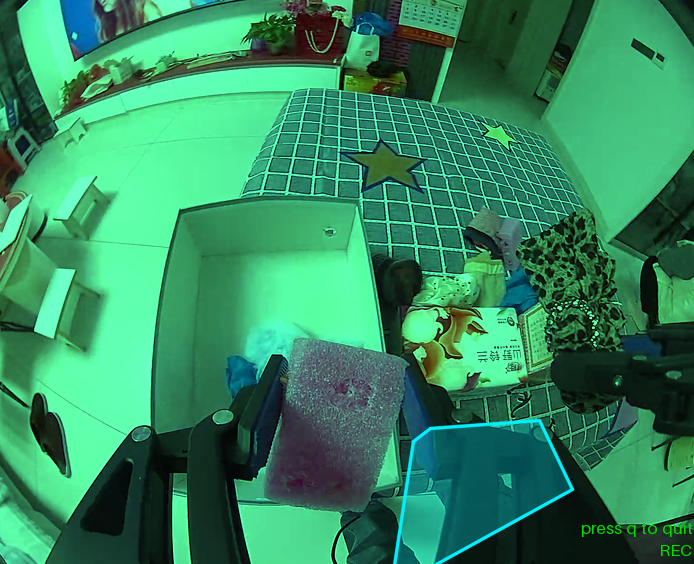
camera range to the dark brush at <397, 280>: 31.4 cm
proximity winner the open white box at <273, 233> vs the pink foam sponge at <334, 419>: The pink foam sponge
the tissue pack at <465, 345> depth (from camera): 27.8 cm
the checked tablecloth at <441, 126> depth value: 58.6 cm
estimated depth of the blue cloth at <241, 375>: 27.1 cm
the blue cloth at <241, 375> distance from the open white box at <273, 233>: 17.5 cm
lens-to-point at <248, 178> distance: 44.9 cm
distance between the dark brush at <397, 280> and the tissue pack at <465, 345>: 10.3 cm
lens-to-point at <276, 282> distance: 35.7 cm
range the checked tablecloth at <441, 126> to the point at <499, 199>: 24.3 cm
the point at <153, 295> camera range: 91.6 cm
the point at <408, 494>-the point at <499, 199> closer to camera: The point at <408, 494>
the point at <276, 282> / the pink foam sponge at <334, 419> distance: 27.9 cm
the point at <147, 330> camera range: 85.4 cm
